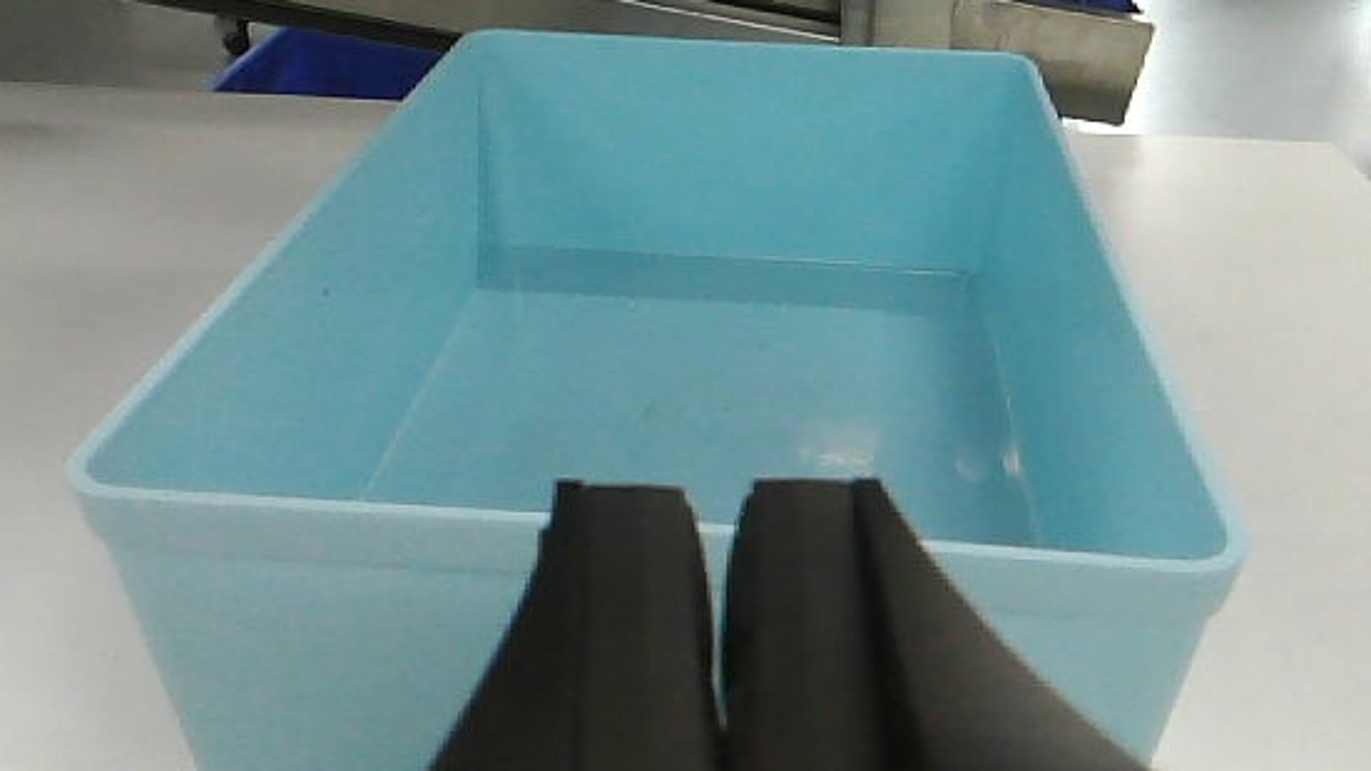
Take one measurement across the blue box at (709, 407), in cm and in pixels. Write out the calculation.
Physical size ≈ 25.2 cm
Edges: (74, 486), (1151, 353)
Size in pixels = √((1151 − 74)² + (486 − 353)²) = 1085 px
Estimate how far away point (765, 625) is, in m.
0.090
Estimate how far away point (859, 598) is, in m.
0.094
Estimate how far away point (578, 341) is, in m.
0.500
